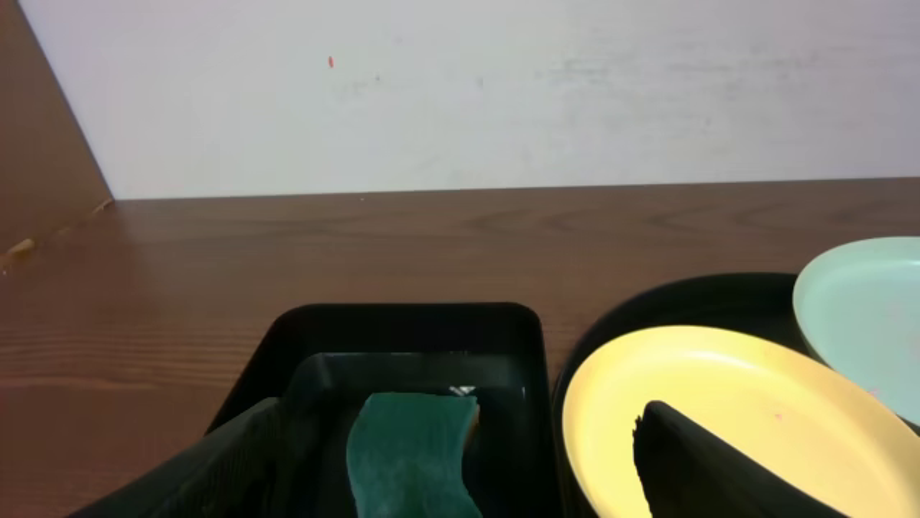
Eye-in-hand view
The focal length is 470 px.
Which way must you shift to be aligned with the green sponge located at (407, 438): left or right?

I'd say left.

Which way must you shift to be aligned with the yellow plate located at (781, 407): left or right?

I'd say right.

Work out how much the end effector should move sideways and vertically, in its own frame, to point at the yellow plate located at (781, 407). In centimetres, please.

The gripper should go 19.7cm to the right and 13.6cm down.

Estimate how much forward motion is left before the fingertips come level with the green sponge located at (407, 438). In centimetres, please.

11.5cm ahead.

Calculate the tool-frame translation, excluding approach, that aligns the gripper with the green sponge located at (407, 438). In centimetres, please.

The in-plane displacement from the gripper axis to the green sponge located at (407, 438) amounts to 3.0cm to the left and 12.7cm down.

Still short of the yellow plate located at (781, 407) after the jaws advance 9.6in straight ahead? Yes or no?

no

